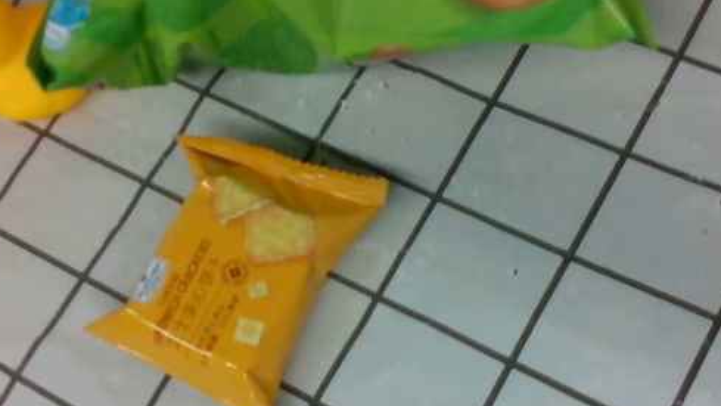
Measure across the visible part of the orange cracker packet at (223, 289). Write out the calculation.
True span ≈ 7.6 cm
Endpoints: (182, 379), (286, 158)
Span in pixels = √((286 - 182)² + (379 - 158)²) = 244 px
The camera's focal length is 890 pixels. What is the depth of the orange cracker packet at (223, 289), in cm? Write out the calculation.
Distance = focal length × true span / span in pixels = 890 × 7.6 / 244 = 27.7 cm
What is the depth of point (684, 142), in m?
0.284
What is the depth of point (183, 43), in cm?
27.3
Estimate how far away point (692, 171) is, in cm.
28.0
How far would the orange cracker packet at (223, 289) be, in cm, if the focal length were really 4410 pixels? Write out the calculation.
Distance = focal length × true span / span in pixels = 4410 × 7.6 / 244 = 137.4 cm
